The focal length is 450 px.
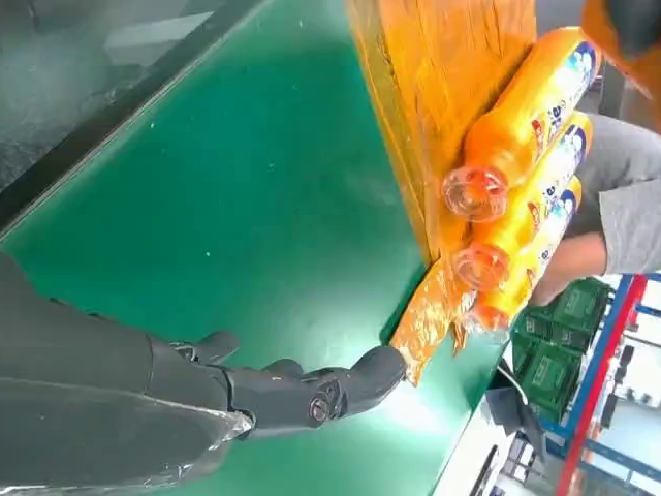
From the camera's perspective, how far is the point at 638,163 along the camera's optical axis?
0.79 metres

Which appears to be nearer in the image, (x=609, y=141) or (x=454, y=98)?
(x=454, y=98)

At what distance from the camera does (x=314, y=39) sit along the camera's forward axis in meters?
0.29

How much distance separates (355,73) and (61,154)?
214 mm

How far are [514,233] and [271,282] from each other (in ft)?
1.06

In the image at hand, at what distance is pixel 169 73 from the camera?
0.22 meters

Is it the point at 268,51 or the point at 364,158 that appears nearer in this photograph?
the point at 268,51

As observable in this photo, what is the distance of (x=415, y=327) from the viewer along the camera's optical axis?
516 millimetres

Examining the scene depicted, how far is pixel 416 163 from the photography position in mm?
426

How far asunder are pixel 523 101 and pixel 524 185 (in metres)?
0.10

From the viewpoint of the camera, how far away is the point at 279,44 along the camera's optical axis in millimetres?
266

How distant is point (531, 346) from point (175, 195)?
2802 millimetres

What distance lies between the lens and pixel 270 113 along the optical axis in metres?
0.27

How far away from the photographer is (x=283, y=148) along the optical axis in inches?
11.42

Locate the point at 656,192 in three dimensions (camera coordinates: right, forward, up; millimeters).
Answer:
(517, 753, 88)

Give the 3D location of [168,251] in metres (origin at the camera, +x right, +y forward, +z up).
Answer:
(-0.089, 0.240, -0.002)

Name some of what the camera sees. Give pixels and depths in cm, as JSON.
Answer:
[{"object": "sheet", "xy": [443, 62], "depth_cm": 41.2}]

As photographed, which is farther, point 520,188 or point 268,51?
point 520,188
